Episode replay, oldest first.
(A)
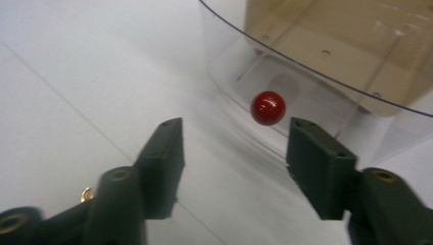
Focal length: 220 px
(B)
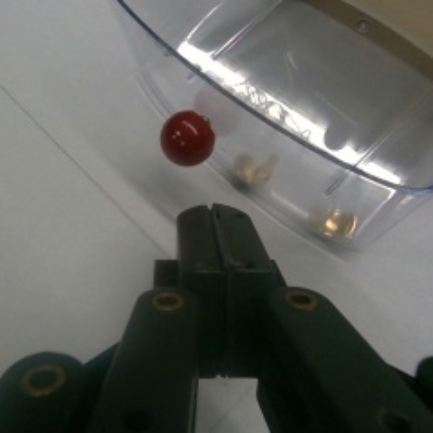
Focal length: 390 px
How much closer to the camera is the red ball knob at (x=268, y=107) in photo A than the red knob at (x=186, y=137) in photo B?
1.0 in
